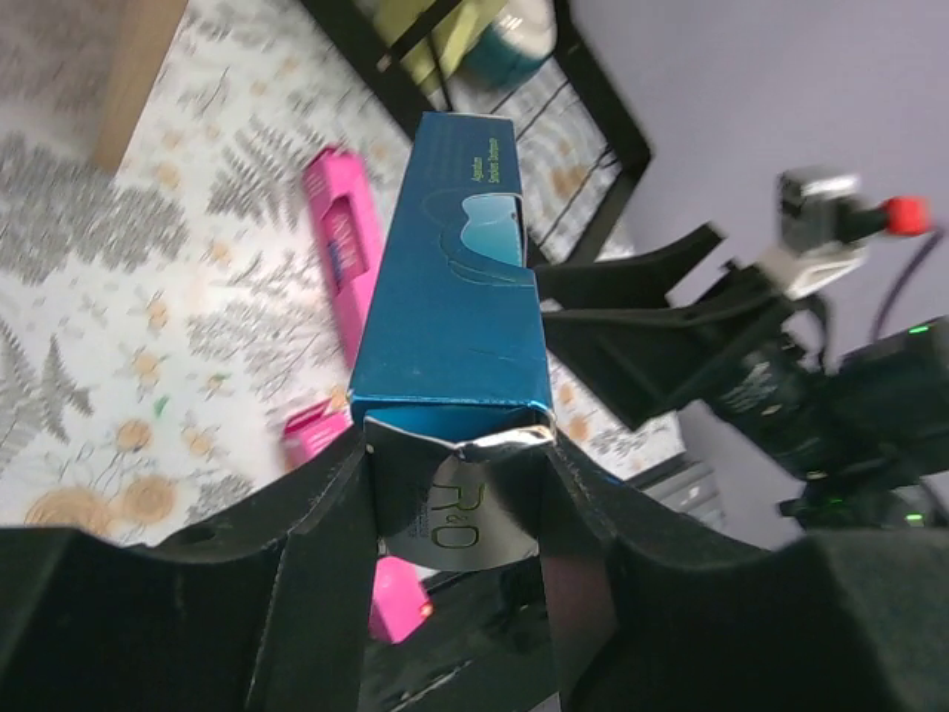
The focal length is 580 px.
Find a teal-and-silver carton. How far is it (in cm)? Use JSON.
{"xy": [450, 389], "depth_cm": 11.5}
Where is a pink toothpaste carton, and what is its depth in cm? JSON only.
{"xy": [347, 233], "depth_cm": 43.7}
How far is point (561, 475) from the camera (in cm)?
10.0
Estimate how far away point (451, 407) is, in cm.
11.3
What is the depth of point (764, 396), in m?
0.320
